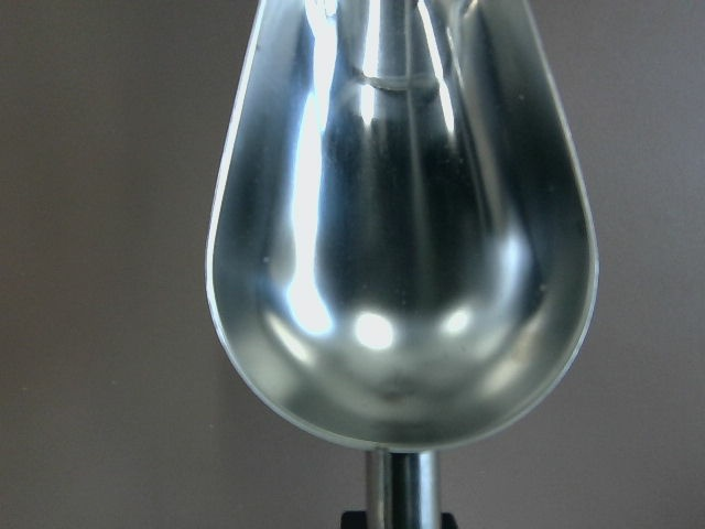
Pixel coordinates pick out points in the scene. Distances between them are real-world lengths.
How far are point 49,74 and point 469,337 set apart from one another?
0.240 metres

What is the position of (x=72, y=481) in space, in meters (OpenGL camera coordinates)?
(-0.160, -0.124, -0.289)

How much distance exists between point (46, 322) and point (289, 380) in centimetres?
18.1

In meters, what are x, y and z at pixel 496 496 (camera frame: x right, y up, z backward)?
(0.082, -0.135, -0.294)

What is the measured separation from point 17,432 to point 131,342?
8.6cm

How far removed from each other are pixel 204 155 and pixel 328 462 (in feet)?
0.594

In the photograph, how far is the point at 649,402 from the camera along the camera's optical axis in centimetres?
28.5

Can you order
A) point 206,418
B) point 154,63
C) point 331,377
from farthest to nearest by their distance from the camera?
1. point 206,418
2. point 154,63
3. point 331,377

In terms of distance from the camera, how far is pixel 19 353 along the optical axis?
0.906 feet

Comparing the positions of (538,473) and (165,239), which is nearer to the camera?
(165,239)

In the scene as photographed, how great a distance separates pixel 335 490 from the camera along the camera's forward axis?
0.291 metres

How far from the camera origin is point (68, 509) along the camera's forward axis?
292 millimetres

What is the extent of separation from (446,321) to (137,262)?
0.567ft

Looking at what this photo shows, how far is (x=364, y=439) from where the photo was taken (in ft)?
0.481

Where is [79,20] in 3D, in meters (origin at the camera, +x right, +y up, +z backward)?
(-0.135, 0.120, -0.250)

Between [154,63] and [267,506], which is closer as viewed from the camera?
[154,63]

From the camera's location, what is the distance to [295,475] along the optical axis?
0.950 feet

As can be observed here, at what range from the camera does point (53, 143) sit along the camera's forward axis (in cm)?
25.9

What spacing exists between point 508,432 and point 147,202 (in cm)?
23.3

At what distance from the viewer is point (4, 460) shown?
28.6 centimetres

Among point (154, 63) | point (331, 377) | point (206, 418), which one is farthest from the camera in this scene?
point (206, 418)

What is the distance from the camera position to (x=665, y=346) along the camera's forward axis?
0.280 meters

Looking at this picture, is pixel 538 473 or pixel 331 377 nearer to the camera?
pixel 331 377
